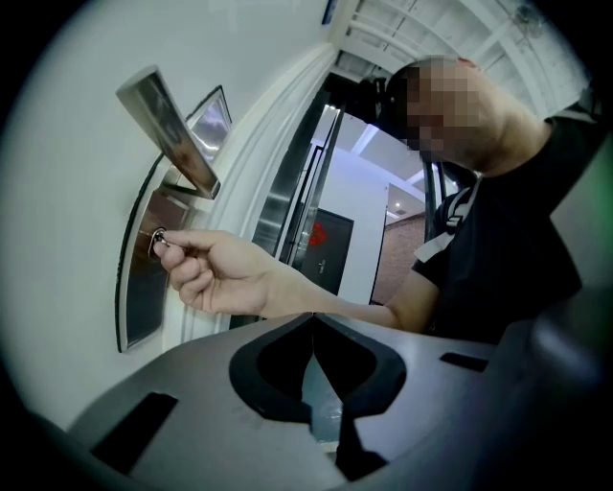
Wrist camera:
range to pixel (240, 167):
22.2 centimeters
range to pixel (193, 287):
13.6 centimeters
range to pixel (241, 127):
20.0 centimeters
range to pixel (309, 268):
319.9 centimeters
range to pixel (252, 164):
25.1 centimeters
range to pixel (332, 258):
336.4 centimeters
